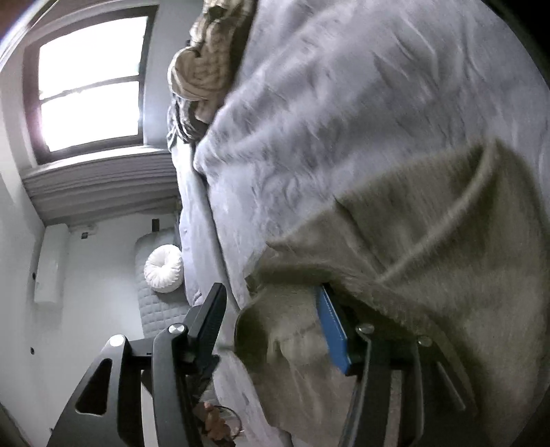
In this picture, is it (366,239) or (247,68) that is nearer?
(366,239)

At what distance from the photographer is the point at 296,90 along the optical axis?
140 millimetres

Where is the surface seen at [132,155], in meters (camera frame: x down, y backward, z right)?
(-0.688, -1.434, -1.174)

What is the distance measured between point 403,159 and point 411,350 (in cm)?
9.7

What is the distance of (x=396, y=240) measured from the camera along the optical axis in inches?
4.34

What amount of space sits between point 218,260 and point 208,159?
9.74 inches

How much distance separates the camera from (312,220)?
0.562 ft

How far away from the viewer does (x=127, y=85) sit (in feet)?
3.613

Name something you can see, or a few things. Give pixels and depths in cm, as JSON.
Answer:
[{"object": "round white ruffled cushion", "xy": [164, 269], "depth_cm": 142.4}, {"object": "pale lavender-grey duvet", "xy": [378, 103], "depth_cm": 9.2}]

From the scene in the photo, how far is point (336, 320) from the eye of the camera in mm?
88

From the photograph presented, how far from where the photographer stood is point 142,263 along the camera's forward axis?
1594 mm

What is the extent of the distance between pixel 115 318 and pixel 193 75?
1.960m

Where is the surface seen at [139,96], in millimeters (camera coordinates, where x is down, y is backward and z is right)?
(-1159, -1218, -1080)

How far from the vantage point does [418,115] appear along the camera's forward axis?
8.0 centimetres

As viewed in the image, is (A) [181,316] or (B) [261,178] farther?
(A) [181,316]

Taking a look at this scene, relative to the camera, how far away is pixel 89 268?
1522 mm

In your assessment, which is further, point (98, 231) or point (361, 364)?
point (98, 231)

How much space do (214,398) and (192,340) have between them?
1.503 meters
